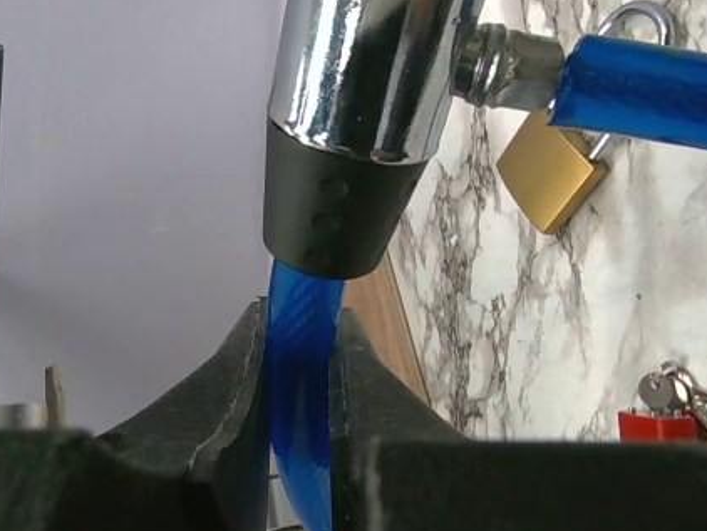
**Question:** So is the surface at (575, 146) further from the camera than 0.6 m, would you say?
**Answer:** nope

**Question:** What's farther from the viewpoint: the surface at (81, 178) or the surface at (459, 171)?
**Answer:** the surface at (81, 178)

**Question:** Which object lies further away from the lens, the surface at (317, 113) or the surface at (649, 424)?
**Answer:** the surface at (649, 424)

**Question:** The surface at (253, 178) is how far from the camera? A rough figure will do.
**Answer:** approx. 0.71 m

